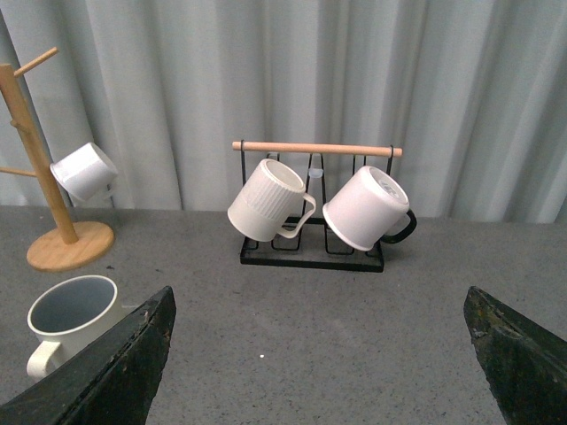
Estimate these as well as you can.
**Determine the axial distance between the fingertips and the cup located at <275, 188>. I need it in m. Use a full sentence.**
To be level with the cup located at <275, 188>, the gripper must still advance 0.355m.

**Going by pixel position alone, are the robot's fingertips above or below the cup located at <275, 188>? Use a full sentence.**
The robot's fingertips appear below the cup located at <275, 188> in the 2D image.

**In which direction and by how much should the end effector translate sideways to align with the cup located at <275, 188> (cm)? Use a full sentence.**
Measured sideways from the fingers, the position of the cup located at <275, 188> is 2.1cm left.

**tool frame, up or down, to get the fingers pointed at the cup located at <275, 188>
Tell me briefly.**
Move the gripper down.

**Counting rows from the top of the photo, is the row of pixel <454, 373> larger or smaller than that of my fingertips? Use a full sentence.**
The row number is larger for pixel <454, 373>.

